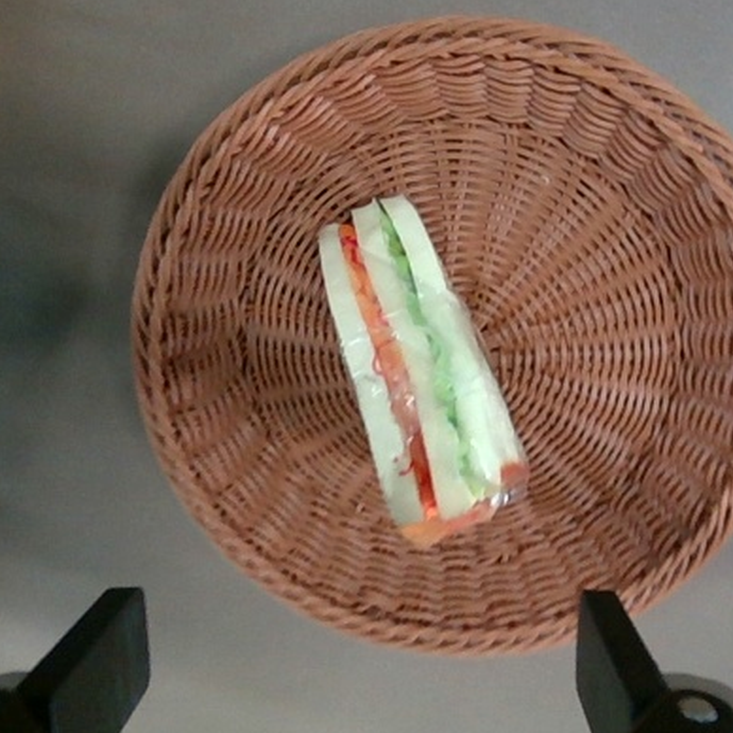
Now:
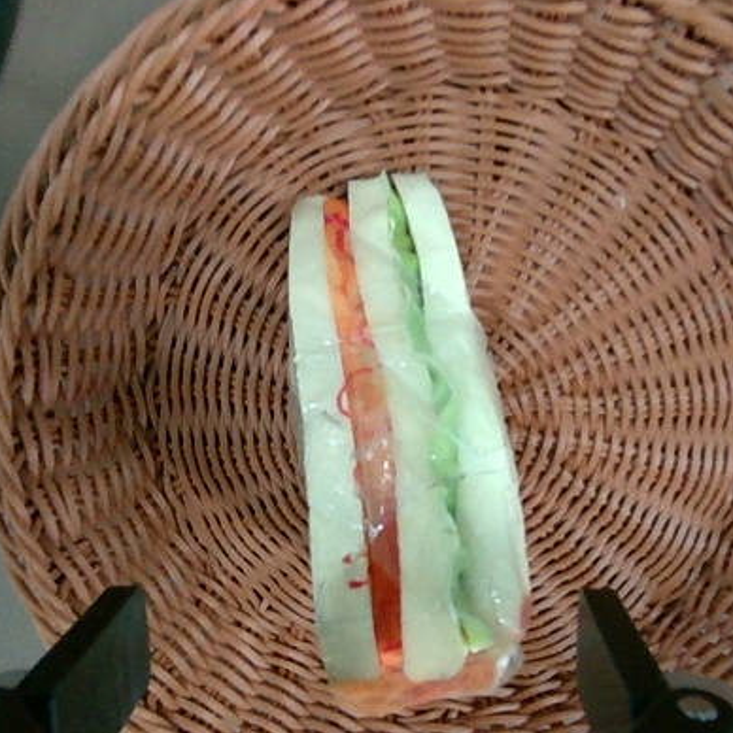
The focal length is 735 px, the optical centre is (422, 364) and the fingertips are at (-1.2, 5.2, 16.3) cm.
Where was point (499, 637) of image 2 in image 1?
[490, 487]
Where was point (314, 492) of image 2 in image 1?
[369, 425]
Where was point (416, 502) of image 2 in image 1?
[430, 419]
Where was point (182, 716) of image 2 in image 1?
[320, 587]
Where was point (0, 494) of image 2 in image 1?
[174, 465]
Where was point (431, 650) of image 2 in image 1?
[452, 501]
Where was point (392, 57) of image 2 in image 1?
[361, 118]
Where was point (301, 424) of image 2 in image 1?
[353, 385]
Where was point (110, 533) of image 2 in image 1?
[246, 478]
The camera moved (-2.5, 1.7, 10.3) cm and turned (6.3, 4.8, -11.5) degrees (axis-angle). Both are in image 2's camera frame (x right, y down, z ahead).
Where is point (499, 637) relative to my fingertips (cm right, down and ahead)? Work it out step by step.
In image 1: (490, 487)
Lens distortion: small
With the camera's turn undone = (490, 487) rotated by (-6.3, -4.8, 11.5) degrees = (395, 576)
Disparity in x = 395 − 499 = -104 px
Pixels from centre = 395 − 422 = -27 px
Depth = (focal length × move right − pixels from centre × move ahead) / disparity = (735 × (-2.5) − (-27) × 10.3) / (-104) = (-1837.5 − (-278.1)) / (-104) = -1559.4 / (-104) = 15.0 cm
Right of the camera = (x − centre x) × depth / focal length = (499 − 422) × 15.0 / 735 = 1.6 cm
Down from the camera = (y − centre y) × depth / focal length = (637 − 364) × 15.0 / 735 = 5.6 cm
Offset = (right, down, depth) − fingertips = (1.6, 5.6, 15.0) − (-1.2, 5.2, 16.3) = (2.8, 0.4, -1.3) cm
Between the fingers? maybe
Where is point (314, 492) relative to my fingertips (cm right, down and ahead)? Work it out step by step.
In image 1: (369, 425)
Lens distortion: small, but the point shifts too little to triangulate reliably
Estimated depth ≈ 17.6 cm
Right of the camera = (x − centre x) × depth / focal length = (314 − 422) × 17.6 / 735 = -2.6 cm
Down from the camera = (y − centre y) × depth / focal length = (492 − 364) × 17.6 / 735 = 3.1 cm
Offset = (right, down, depth) − fingertips = (-2.6, 3.1, 17.6) − (-1.2, 5.2, 16.3) = (-1.4, -2.1, 1.3) cm
Between the fingers? no
